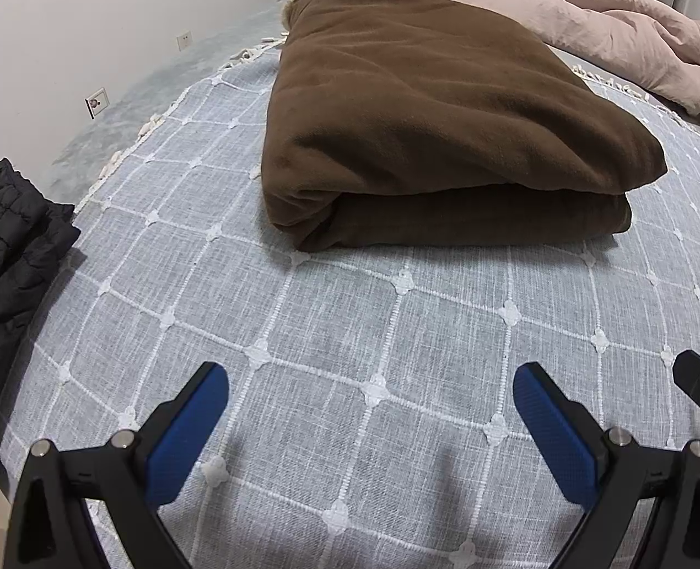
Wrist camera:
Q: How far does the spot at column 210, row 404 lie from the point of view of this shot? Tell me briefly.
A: About 99 mm from the camera.
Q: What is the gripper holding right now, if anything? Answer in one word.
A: Nothing
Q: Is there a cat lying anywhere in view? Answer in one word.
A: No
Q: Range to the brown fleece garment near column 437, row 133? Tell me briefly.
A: Close to 155 mm.
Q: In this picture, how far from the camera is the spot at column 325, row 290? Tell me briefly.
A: 198 mm, roughly.
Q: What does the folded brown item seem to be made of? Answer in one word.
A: Fleece
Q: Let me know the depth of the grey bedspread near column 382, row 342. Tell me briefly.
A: The depth is 179 mm.
